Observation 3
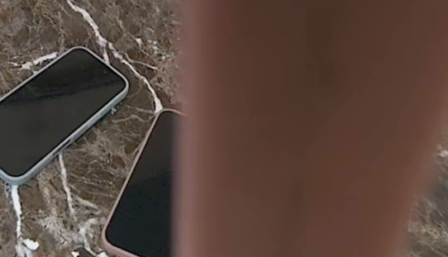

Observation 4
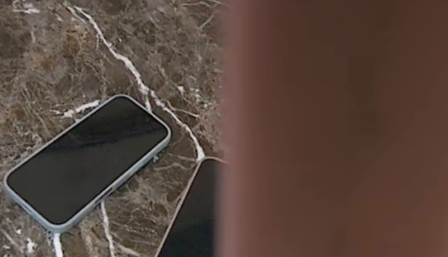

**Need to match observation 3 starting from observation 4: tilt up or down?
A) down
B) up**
A

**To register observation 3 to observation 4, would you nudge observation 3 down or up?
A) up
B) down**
B

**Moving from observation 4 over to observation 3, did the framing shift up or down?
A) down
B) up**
A

